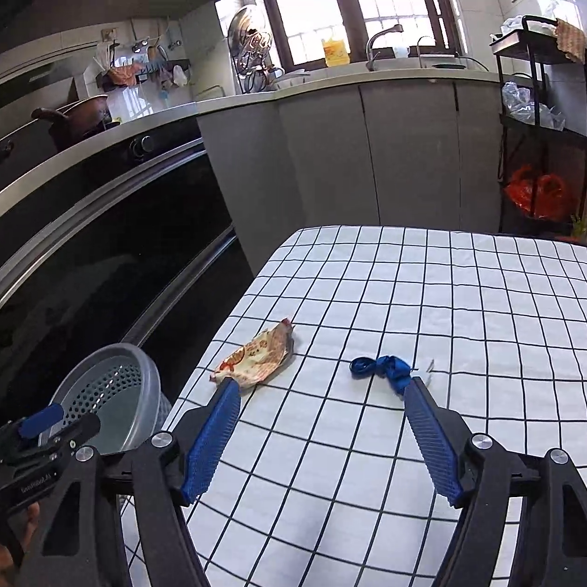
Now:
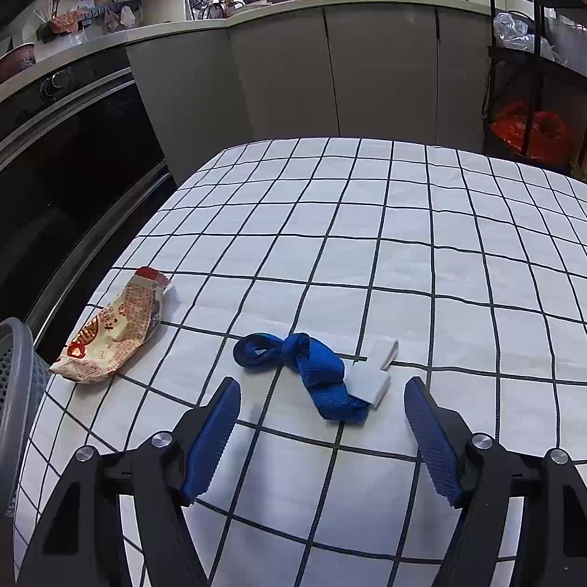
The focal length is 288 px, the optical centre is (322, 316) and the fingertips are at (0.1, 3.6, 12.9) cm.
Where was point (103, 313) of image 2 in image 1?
[248, 345]
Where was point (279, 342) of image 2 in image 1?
[374, 360]
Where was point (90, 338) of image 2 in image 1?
[237, 360]
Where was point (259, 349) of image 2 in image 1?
[364, 364]
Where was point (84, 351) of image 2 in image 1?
[233, 368]
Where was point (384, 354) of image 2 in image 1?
[426, 366]
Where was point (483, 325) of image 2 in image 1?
[480, 350]
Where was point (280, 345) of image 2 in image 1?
[375, 362]
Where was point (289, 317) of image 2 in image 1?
[375, 350]
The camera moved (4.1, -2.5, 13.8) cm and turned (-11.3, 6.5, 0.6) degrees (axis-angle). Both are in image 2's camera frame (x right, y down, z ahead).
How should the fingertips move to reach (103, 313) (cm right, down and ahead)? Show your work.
Match in image 1: (248, 345)
Lens distortion: too large to triangulate
Depth ≈ 16.4 cm
Right of the camera ≈ -15.8 cm
Down from the camera ≈ -0.2 cm
Offset = (right, down, depth) - fingertips = (-15.8, -0.2, 16.4) - (0.1, 3.6, 12.9) = (-15.9, -3.8, 3.5) cm
Is that point where the fingertips would close? no
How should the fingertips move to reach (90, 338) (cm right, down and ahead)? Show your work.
Match in image 1: (237, 360)
Lens distortion: too large to triangulate
Depth ≈ 15.8 cm
Right of the camera ≈ -16.9 cm
Down from the camera ≈ 1.6 cm
Offset = (right, down, depth) - fingertips = (-16.9, 1.6, 15.8) - (0.1, 3.6, 12.9) = (-17.0, -2.0, 2.9) cm
Is that point where the fingertips would close? no
